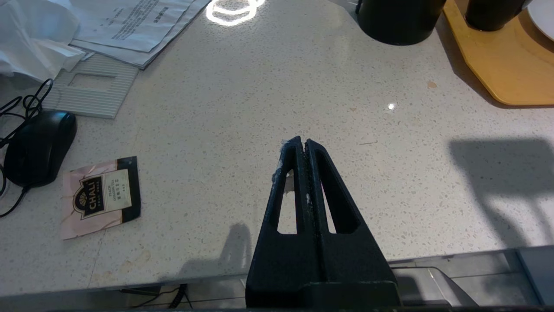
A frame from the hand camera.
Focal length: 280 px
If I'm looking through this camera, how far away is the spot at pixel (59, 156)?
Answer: 368 mm.
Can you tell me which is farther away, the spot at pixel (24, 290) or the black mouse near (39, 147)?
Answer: The black mouse near (39, 147).
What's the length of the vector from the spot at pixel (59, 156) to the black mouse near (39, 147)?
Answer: 24 mm.
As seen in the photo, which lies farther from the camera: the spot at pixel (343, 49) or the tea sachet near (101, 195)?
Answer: The spot at pixel (343, 49).
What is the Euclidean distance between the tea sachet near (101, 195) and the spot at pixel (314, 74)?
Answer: 341 mm.
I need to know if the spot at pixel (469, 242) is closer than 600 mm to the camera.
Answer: Yes.
